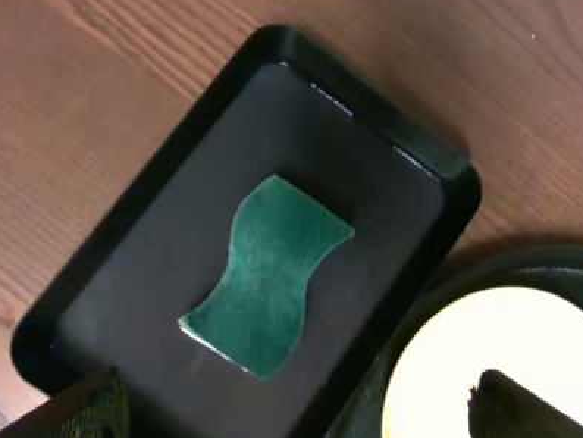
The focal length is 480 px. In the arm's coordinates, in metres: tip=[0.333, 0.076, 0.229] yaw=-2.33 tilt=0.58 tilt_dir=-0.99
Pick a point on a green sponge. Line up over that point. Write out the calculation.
Green sponge: pixel (245, 322)
Spot straight below the gripper: (248, 313)
Error right in the picture ≈ -0.002 m
Error up in the picture ≈ -0.006 m
Picture right, in the arm's axes = (cos(yaw), sin(yaw)) = (cos(-2.33), sin(-2.33)) = (-0.688, -0.725)
Picture up, in the arm's axes = (-sin(yaw), cos(yaw)) = (0.725, -0.688)
Move = error right × picture right + error up × picture up = -0.002 × (-0.688, -0.725) + (-0.006) × (0.725, -0.688) = (-0.003, 0.006) m
Goal = tip + move = (0.333, 0.076) + (-0.003, 0.006) = (0.330, 0.082) m
Distance to move = √((-0.003)² + 0.006²) = 0.007 m
Already lined up (within 0.02 m)? 0.007 < 0.02, so yes
